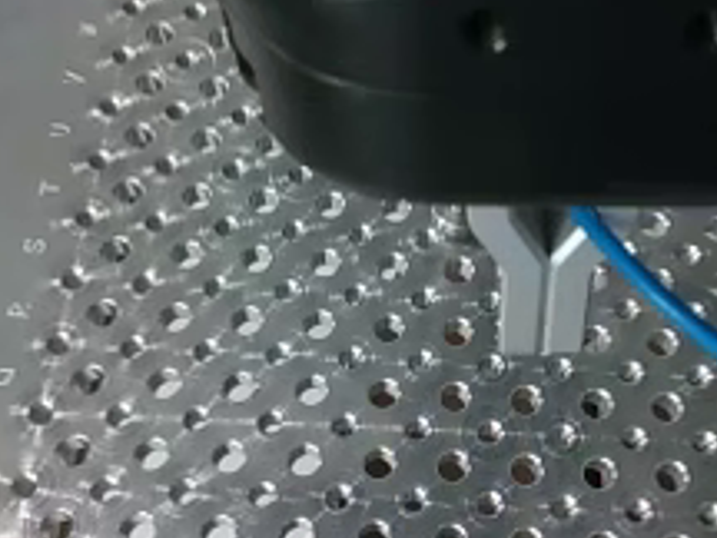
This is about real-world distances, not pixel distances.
So how far is the spot at <224, 171> from the spot at <190, 217>?
~1.9 centimeters
Find the distance between the spot at <190, 217> and the camera.
~30.8 centimeters
Taking 20 centimeters as the threshold, is the spot at <224, 171> beyond it from the camera?
yes
farther from camera: the spot at <68, 91> than the spot at <529, 529>?
yes
